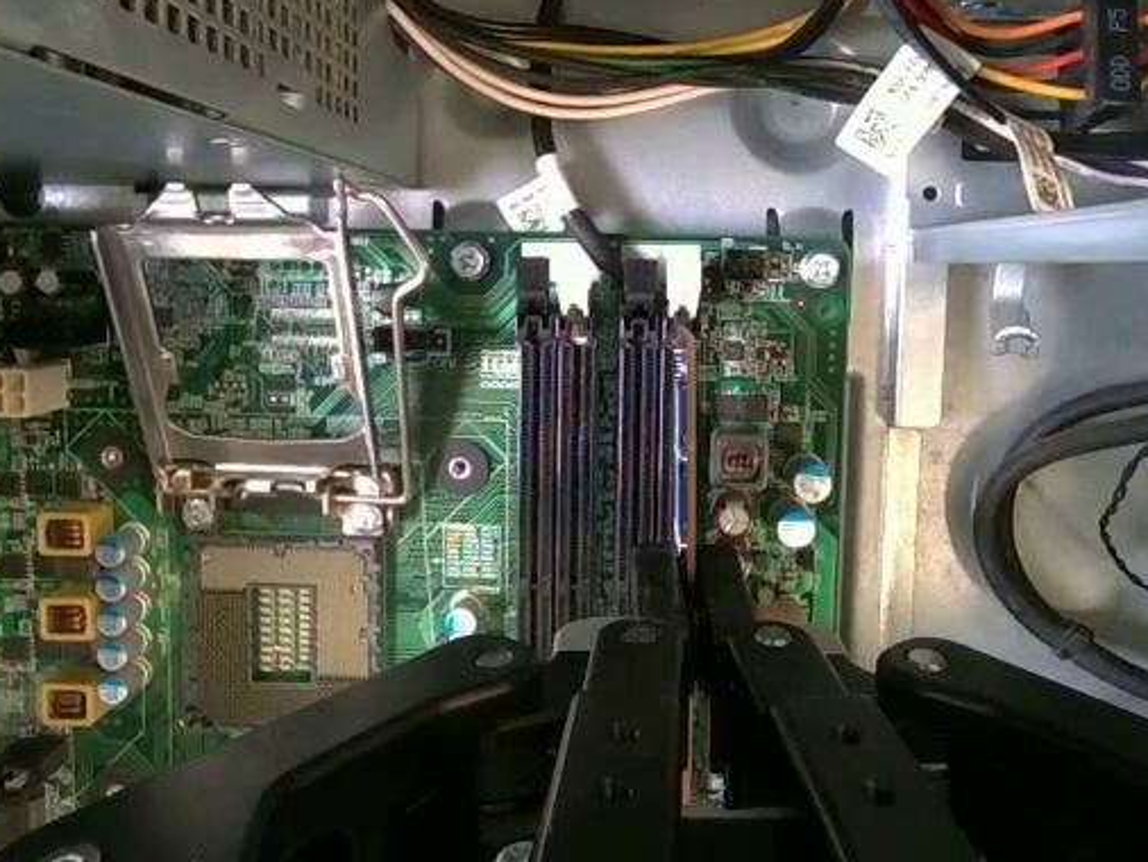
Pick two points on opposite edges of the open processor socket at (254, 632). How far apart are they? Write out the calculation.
Real size ~ 4.1 cm
Edge pixels: (187, 632), (375, 632)
Apparent size = 375 - 187 = 188 px
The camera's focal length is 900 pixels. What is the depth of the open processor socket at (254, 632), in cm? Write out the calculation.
Distance from the camera = focal length * real size / apparent size = 900 * 4.1 / 188 = 19.6 cm
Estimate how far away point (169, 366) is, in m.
0.176
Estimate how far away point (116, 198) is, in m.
0.193
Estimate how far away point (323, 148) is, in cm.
13.9
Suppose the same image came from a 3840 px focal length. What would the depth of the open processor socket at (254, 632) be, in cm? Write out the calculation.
Distance from the camera = focal length * real size / apparent size = 3840 * 4.1 / 188 = 83.7 cm
